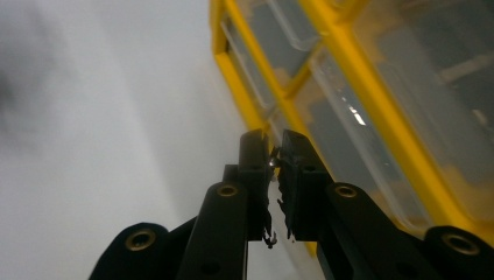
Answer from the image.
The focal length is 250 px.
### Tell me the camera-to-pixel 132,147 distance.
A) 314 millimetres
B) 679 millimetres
A) 314 millimetres

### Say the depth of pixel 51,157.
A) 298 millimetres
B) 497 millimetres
A) 298 millimetres

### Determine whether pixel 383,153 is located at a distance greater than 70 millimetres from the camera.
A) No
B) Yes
B) Yes

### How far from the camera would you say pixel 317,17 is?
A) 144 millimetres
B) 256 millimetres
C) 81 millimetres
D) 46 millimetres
A) 144 millimetres

